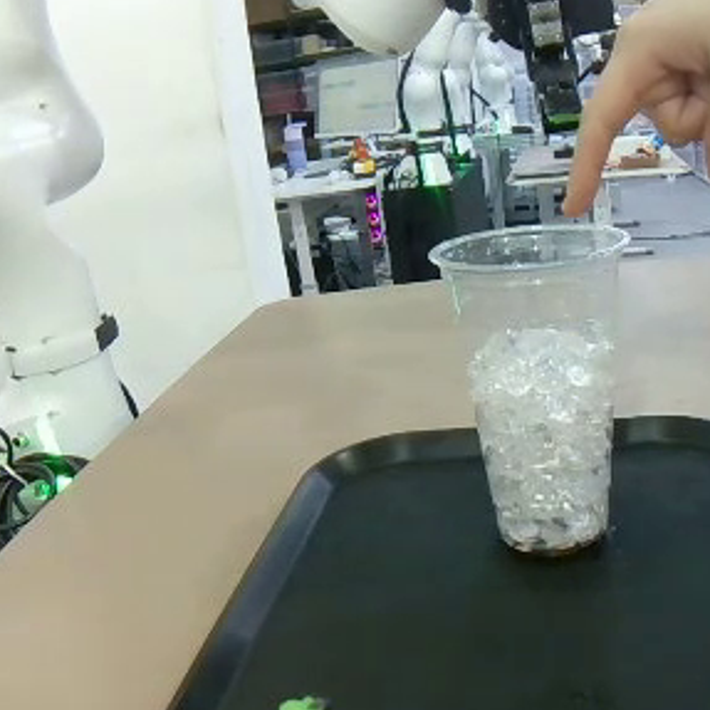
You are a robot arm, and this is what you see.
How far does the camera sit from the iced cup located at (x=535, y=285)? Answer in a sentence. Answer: That's 0.356 metres.
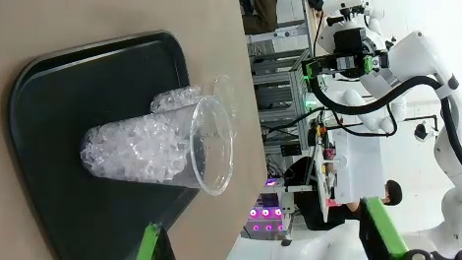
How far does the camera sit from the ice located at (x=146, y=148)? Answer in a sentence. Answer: That's 0.309 metres.
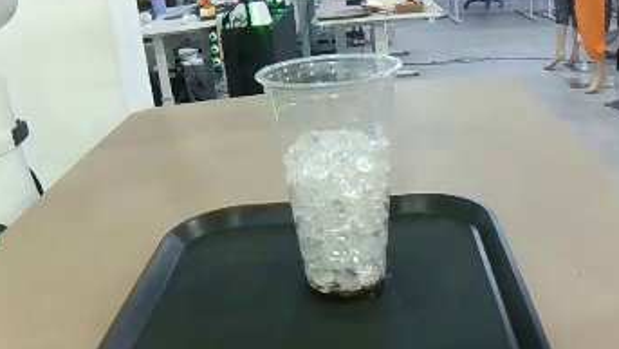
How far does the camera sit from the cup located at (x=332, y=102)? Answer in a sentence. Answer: That's 0.357 metres.
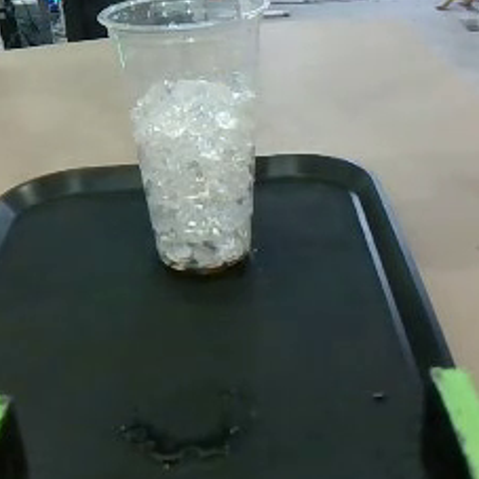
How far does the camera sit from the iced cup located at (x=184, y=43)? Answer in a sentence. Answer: That's 0.356 metres.
